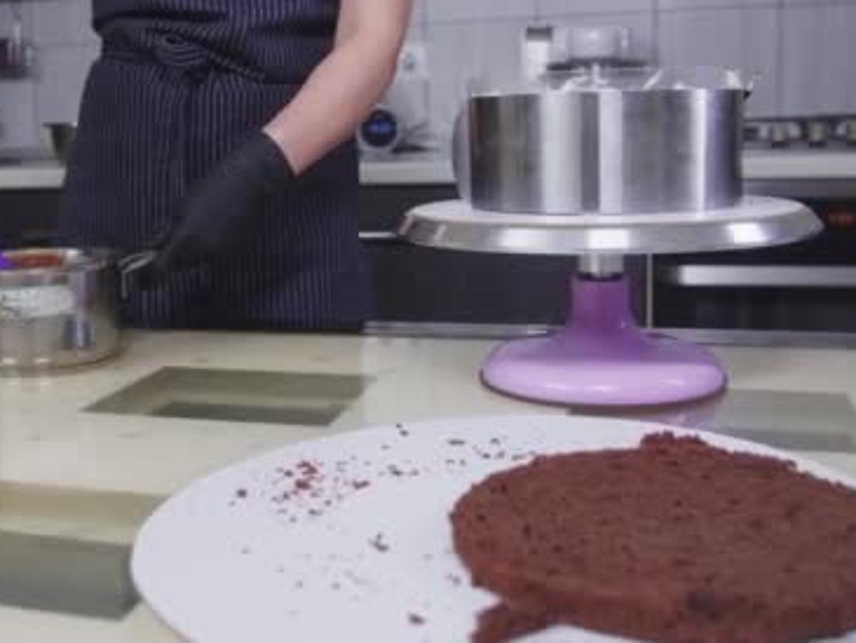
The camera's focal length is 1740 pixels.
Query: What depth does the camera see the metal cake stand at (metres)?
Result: Approximately 1.32 meters.
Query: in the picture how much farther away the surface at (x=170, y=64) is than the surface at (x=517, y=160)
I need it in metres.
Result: 0.47 meters.
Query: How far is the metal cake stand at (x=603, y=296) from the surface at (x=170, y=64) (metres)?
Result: It's about 0.61 meters.
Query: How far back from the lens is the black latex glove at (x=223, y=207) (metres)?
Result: Depth: 1.48 meters.
